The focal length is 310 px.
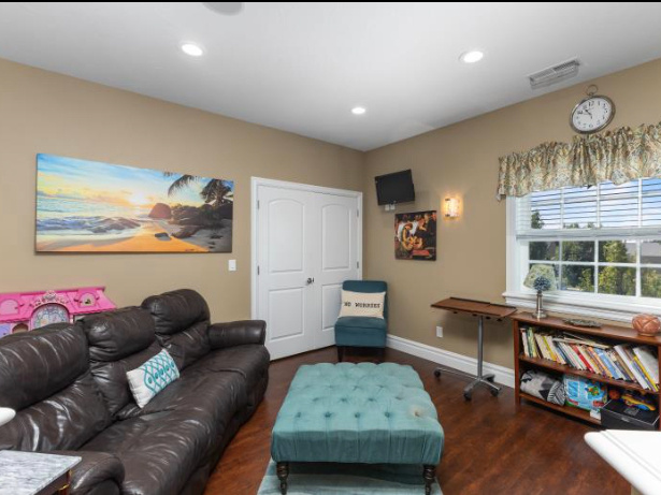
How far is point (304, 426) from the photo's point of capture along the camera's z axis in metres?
1.62

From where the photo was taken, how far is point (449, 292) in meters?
3.39

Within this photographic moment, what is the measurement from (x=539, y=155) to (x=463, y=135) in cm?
81

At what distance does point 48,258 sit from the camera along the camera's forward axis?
245 centimetres

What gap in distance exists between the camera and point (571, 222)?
2586 mm

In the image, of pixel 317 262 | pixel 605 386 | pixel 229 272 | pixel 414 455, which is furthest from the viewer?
pixel 317 262

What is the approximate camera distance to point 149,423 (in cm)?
177

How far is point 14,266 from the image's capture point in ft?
7.66

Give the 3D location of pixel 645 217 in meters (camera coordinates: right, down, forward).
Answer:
(2.31, -0.22, 2.21)

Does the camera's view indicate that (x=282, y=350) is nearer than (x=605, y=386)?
No

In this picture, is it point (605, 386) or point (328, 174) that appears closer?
point (605, 386)

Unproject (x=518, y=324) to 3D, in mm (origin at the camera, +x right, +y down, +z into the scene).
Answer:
(1556, 638, 2533)

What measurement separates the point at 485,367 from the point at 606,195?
1.84 metres

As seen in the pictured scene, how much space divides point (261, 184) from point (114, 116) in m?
1.38

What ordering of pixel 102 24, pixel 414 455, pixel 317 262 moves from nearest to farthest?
pixel 102 24 < pixel 414 455 < pixel 317 262

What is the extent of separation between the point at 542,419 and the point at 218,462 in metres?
2.32

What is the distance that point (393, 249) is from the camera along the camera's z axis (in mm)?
4027

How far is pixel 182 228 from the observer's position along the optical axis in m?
3.02

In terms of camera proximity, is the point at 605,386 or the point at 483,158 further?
the point at 483,158

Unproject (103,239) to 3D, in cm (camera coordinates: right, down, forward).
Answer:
(-183, -6, 263)

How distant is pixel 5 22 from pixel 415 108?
291 centimetres

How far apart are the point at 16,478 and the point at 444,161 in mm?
3669

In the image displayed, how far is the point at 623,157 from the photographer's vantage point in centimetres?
220
